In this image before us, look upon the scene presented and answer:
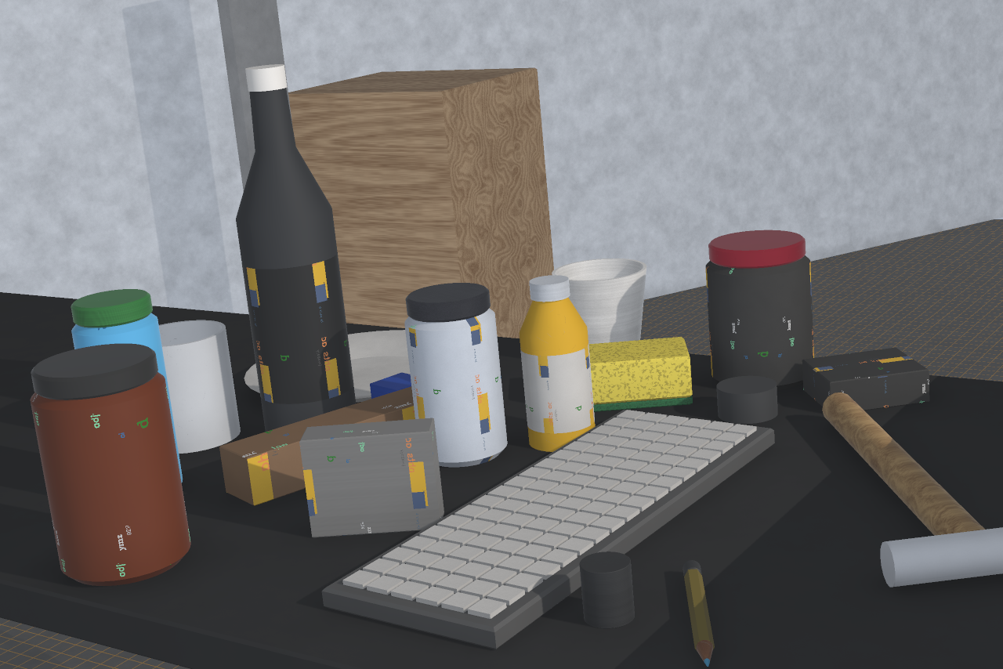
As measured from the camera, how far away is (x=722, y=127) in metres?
4.82

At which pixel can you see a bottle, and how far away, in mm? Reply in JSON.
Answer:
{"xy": [555, 367], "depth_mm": 1150}

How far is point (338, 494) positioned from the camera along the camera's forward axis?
3.406 feet

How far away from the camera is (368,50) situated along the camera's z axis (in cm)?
421.4

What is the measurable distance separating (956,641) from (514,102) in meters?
3.01

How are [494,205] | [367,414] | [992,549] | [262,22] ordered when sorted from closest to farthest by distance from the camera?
[992,549], [367,414], [262,22], [494,205]

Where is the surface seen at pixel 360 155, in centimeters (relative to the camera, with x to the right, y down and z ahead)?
(-33.8, -42.8, 366.8)

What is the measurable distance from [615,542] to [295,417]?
1.158 ft

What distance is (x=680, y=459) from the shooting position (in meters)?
1.08

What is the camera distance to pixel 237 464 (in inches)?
44.18

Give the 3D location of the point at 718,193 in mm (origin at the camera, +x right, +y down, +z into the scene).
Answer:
(689, -448, 4860)

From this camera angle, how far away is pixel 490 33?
4.38 m

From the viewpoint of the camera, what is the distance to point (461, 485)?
111.9cm

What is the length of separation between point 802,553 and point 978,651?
15.7 centimetres

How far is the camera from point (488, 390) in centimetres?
114.5

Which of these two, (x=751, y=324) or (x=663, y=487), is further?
(x=751, y=324)

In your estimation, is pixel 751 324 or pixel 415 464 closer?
pixel 415 464

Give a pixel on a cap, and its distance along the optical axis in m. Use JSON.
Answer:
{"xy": [747, 399], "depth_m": 1.184}

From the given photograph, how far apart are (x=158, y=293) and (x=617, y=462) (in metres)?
3.15
